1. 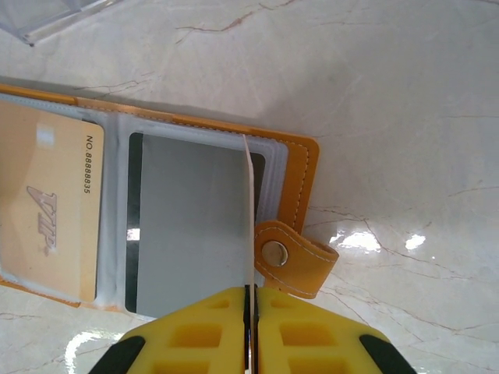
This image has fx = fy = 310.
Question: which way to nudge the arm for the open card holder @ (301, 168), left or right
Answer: Right.

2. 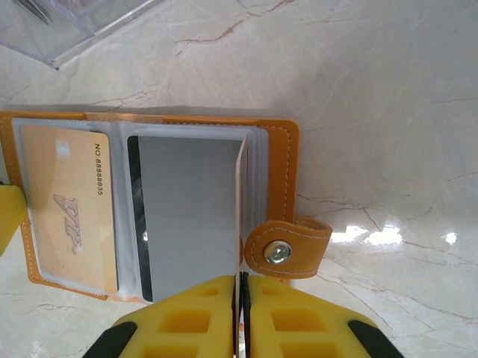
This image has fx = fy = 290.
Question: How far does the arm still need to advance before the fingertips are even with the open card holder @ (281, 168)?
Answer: 0.043 m.

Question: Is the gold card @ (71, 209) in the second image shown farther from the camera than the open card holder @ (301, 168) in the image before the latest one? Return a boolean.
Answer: True

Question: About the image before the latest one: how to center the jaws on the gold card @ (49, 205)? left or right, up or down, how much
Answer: Left 0.090 m; up 0.005 m.

